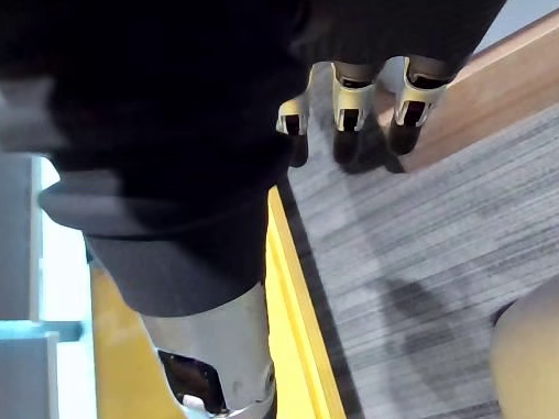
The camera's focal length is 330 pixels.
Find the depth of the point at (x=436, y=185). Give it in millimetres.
It's about 619 millimetres away.

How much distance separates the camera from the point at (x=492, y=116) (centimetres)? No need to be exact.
Maybe 55 centimetres.

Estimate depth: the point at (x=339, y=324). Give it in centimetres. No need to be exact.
The camera is 64 centimetres from the point at (x=339, y=324).

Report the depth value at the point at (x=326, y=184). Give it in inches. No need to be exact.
Roughly 29 inches.

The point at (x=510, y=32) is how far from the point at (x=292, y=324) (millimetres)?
It comes to 486 millimetres.

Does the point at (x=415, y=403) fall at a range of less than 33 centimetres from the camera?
no

